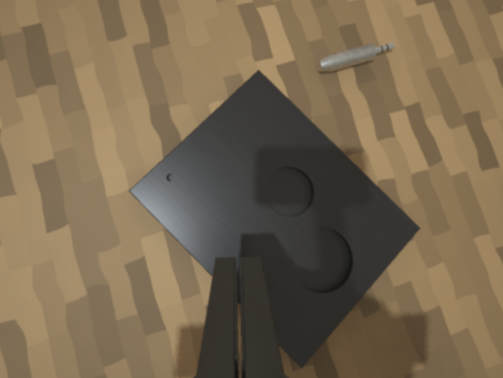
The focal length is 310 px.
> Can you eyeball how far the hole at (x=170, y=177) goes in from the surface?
Around 0.3 cm
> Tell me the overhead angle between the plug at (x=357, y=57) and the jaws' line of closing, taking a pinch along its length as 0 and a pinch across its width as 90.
Around 17 degrees
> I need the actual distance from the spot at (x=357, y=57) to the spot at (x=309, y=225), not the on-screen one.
Around 9.7 cm
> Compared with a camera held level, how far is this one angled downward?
Around 81 degrees
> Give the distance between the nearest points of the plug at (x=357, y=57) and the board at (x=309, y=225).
Around 2.7 cm
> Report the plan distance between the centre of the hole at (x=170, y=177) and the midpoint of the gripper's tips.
Around 5.1 cm
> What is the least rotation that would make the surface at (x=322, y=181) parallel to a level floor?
Around 0 degrees
